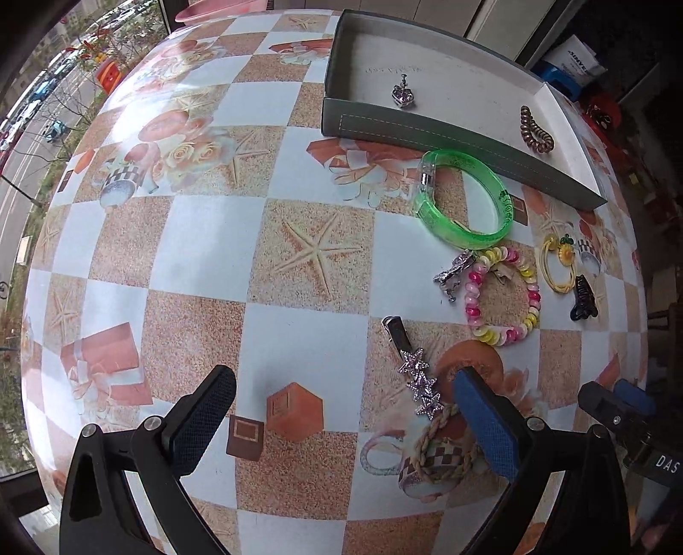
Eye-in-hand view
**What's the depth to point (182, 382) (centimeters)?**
12.0 centimeters

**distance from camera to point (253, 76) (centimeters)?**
16.9 centimeters

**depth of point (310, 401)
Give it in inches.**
5.0 inches

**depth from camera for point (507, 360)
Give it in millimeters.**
145 millimeters

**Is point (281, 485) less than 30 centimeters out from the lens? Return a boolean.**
True

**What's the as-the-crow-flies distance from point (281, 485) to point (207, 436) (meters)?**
0.068 meters

